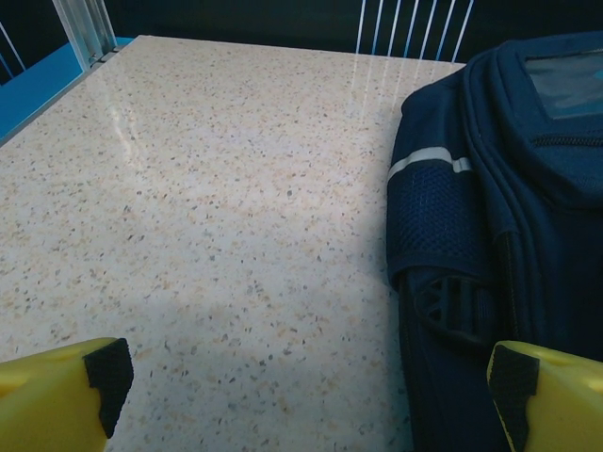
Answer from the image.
- How far do you reckon the point at <290, 117> is from the point at <567, 90>? Give it in cm. Round it. Answer in a sentence.
- The distance from the point at <290, 117> to the point at <567, 90> is 19 cm.
- how far away is the point at <15, 362> from the camera in this shot
Give it in cm. Round it. Answer in a sentence.
- The depth of the point at <15, 362> is 8 cm.
- which one closer to camera, the point at <290, 117> or the point at <152, 301>? Answer in a sentence.
- Of the two, the point at <290, 117> and the point at <152, 301>, the one nearest the camera is the point at <152, 301>.
